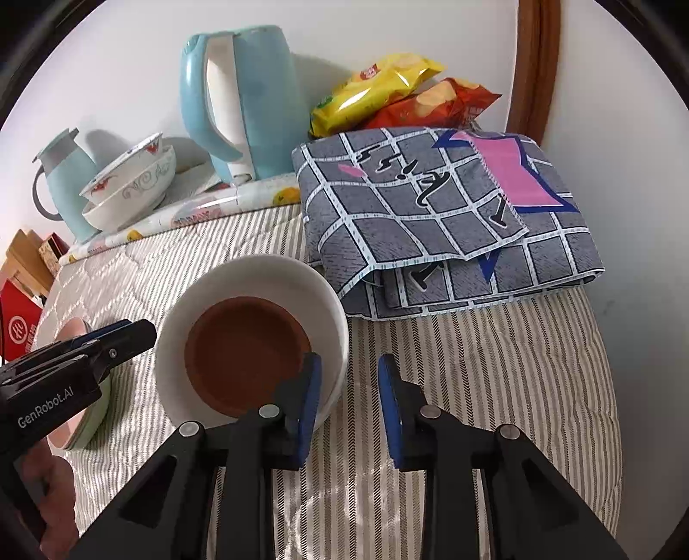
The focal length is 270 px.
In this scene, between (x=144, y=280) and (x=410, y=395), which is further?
(x=144, y=280)

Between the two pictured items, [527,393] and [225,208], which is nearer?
[527,393]

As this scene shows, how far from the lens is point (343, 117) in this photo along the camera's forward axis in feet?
0.895

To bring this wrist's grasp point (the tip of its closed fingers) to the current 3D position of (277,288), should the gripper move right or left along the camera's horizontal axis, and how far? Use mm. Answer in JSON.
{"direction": "left", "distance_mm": 49}

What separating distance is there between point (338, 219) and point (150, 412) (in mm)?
227

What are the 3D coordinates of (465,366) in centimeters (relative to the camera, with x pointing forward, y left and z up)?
(17.0, -8.1, -5.1)

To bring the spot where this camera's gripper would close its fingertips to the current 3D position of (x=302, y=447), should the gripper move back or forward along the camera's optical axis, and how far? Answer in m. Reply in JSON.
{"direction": "back", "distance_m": 0.060}

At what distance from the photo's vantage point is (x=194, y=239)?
272mm

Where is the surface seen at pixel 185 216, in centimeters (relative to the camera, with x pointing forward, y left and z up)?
(26.8, 20.0, 9.4)

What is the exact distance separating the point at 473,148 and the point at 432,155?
0.040 metres

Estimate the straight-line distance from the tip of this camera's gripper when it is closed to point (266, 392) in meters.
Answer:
0.052

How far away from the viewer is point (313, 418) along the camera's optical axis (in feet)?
0.278

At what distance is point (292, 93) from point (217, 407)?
315 mm

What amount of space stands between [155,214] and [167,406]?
11.16 inches

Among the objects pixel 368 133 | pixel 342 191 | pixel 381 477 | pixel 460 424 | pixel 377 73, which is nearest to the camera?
pixel 460 424

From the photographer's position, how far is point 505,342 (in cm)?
17.5

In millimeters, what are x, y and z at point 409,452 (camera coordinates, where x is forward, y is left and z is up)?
(66, -17, -46)

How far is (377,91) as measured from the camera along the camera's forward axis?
0.802 ft

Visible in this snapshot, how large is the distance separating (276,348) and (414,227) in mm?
123

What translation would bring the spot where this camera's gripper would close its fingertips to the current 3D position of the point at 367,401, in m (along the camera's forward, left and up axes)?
(0.035, -0.010, -0.034)

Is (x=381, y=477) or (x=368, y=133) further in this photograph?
(x=368, y=133)

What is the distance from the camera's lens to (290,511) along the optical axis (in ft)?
0.414

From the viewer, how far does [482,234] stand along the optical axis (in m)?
0.187

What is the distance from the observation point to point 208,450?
63 millimetres

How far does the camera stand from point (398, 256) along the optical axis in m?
0.153

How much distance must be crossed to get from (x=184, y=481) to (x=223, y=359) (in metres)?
0.099

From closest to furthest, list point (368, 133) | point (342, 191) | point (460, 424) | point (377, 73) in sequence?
point (460, 424)
point (342, 191)
point (368, 133)
point (377, 73)
